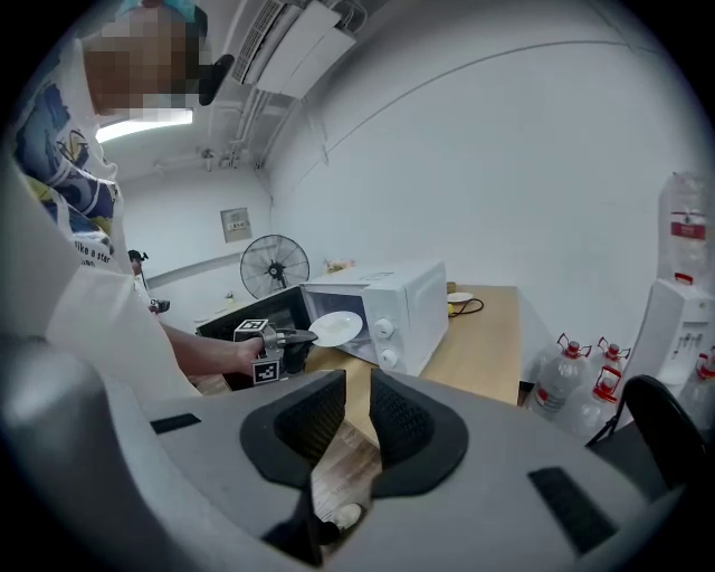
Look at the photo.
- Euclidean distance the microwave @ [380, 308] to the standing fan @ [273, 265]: 1711 mm
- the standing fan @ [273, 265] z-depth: 1704 mm
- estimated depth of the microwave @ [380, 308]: 319 mm
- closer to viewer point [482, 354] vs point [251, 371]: point [251, 371]
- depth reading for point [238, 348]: 284 mm
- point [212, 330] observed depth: 398 mm
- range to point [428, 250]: 1056 mm
